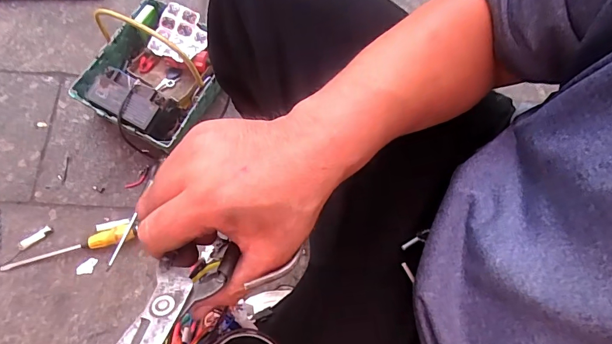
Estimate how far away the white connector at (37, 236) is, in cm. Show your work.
Edges: (18, 248), (51, 228)
Physical size ≈ 7.6 cm
Size in pixels = √((51 - 18)² + (248 - 228)²) = 39 px
Focal length ≈ 400 px
Depth = focal length × physical size / size in pixels = 400 × 7.6 / 39 = 77.9 cm
